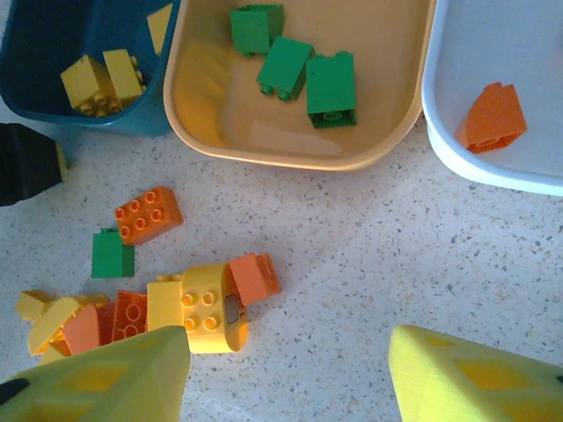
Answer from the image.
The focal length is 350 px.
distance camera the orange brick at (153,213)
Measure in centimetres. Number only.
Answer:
27.0
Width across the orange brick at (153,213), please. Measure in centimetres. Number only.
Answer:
3.5
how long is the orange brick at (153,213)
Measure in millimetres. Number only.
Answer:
50
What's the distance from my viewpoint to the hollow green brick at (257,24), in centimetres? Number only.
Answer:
25.5
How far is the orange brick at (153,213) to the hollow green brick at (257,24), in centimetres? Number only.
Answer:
16.4
